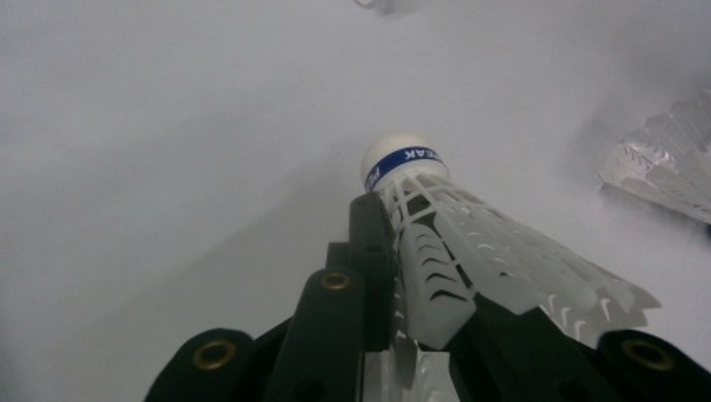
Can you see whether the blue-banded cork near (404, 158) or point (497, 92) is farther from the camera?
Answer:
point (497, 92)
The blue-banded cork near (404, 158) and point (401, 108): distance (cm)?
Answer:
8.9 cm
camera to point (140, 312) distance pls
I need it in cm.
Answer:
11.7 cm
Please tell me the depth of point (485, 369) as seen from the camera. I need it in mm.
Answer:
61 mm
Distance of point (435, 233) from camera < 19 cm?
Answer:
yes
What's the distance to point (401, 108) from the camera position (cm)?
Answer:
18.5 cm
